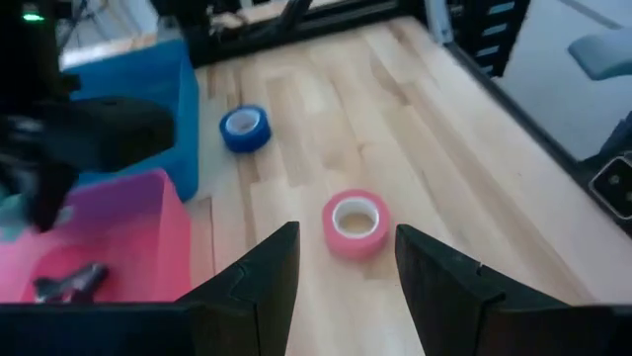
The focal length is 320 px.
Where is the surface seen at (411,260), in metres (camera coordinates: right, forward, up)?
(0.026, 0.091, -0.022)

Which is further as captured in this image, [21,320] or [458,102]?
[458,102]

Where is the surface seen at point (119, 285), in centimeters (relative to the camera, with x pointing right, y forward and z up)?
(-19.0, 30.4, -10.0)

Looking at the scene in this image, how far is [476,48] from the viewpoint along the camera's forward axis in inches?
24.27

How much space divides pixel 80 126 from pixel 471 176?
327mm

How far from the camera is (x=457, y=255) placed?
81 mm

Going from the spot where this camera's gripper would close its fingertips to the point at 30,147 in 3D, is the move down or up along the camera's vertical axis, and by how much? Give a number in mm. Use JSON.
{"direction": "up", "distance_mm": 36}

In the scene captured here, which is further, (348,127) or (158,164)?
(348,127)

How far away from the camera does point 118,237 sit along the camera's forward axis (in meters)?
0.337

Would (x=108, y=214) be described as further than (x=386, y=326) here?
Yes

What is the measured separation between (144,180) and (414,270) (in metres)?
0.283

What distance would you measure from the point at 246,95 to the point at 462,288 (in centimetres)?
44.5

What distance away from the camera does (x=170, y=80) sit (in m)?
0.486

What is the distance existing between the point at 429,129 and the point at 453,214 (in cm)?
11.7

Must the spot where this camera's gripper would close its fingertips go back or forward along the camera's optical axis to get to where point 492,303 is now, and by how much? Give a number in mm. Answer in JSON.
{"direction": "back", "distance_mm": 51}

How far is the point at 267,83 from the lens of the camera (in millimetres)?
476

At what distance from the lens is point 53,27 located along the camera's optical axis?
0.175 metres

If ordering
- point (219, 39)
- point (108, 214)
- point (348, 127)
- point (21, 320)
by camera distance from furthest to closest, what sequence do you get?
point (219, 39)
point (348, 127)
point (108, 214)
point (21, 320)

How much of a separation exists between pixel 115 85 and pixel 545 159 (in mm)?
571

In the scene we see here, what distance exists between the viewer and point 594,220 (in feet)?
0.934

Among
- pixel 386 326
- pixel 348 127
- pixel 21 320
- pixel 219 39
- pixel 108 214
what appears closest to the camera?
pixel 21 320

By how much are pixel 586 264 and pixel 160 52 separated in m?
0.551

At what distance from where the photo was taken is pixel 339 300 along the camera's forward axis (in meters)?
0.271

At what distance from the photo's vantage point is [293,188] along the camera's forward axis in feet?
1.147

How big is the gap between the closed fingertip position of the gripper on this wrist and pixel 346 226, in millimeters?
205

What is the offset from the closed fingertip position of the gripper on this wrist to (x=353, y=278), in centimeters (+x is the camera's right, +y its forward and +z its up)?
(2.0, 17.2, -6.6)

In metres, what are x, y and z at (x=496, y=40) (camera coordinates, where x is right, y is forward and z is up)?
(0.344, 0.614, 0.273)
